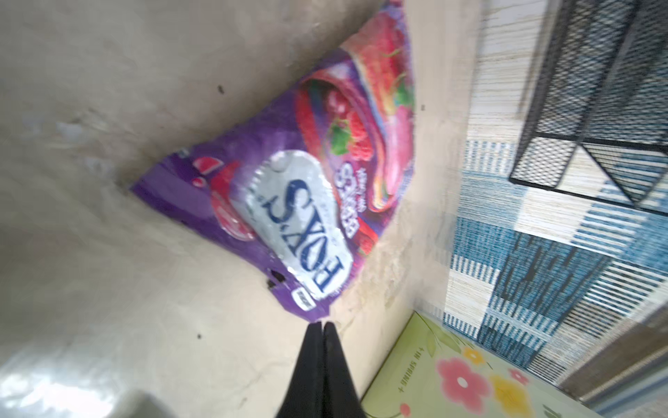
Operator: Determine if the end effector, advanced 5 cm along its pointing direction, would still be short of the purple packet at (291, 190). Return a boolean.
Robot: False
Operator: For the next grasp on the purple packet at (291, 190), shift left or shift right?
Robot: Left
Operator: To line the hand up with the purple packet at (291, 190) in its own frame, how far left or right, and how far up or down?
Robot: Left: 1.1 cm, up: 5.1 cm
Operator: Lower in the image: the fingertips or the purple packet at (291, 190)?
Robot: The fingertips
